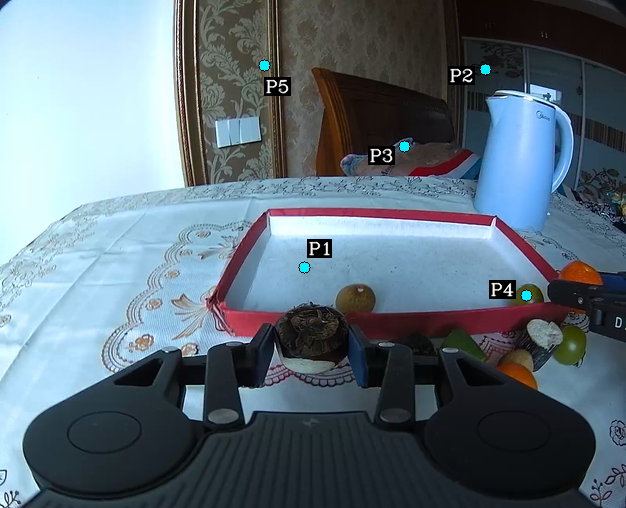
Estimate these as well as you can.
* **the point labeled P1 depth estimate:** 30 centimetres.
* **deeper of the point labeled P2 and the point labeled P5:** The point labeled P2.
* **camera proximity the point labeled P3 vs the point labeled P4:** The point labeled P4.
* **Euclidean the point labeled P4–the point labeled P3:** 149 centimetres.
